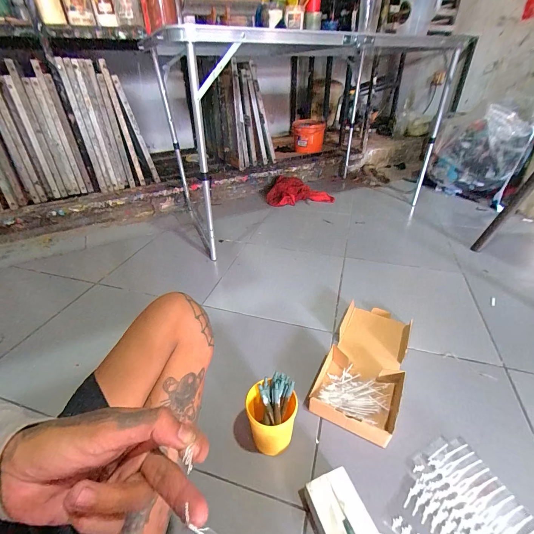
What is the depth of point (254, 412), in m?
0.482
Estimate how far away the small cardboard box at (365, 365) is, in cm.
69.2
